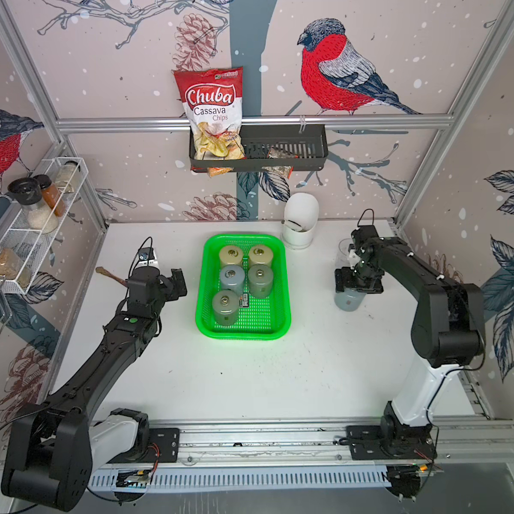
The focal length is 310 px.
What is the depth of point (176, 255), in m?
1.146
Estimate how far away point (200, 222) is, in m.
1.239
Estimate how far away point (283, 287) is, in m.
0.924
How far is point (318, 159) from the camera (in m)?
0.939
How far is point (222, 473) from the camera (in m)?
0.711
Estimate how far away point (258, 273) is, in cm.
95.2
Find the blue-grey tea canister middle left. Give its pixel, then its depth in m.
(231, 277), 0.950 m
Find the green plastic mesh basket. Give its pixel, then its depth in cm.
(212, 247), 103.6 cm
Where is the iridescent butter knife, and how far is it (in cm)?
(98, 269), 109.4 cm
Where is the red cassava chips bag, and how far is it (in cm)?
(216, 121), 85.4 cm
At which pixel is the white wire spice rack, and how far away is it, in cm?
(43, 200), 73.8 cm
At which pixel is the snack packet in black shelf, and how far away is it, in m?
(285, 171), 0.911 m
